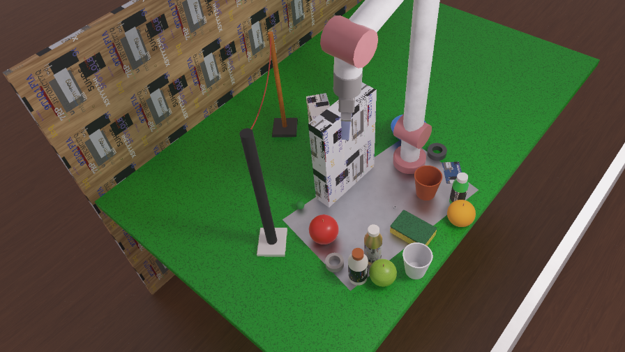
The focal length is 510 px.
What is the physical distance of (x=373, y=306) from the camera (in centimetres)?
132.2

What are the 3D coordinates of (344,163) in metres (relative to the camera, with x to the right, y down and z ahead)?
(0.093, -0.037, 1.463)

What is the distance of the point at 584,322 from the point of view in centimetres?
188.5

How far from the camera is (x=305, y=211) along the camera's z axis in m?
1.531

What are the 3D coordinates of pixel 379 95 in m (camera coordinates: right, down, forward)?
(0.243, -0.290, 1.840)

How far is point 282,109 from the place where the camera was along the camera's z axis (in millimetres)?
1683

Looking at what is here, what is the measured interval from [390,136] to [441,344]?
0.795 metres

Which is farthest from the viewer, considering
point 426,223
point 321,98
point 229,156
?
point 229,156

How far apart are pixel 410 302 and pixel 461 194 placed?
350 millimetres

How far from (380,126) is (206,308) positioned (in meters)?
0.996

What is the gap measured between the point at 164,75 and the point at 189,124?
0.766 feet

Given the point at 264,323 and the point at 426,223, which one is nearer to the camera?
the point at 264,323

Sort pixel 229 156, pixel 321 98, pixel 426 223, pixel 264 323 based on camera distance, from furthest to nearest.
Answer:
pixel 229 156 → pixel 321 98 → pixel 426 223 → pixel 264 323

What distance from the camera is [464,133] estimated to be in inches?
66.59

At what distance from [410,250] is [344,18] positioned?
2.123 ft

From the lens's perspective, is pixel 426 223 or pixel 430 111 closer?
pixel 426 223

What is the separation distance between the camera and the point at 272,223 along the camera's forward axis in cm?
138.0

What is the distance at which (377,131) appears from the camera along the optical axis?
1.724m

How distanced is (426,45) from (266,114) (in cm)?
72.6

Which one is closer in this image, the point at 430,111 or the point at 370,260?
the point at 370,260

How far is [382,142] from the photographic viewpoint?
66.51 inches

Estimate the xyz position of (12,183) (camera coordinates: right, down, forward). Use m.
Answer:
(-1.492, 0.036, 2.537)

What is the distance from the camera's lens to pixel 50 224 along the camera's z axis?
235.4 cm
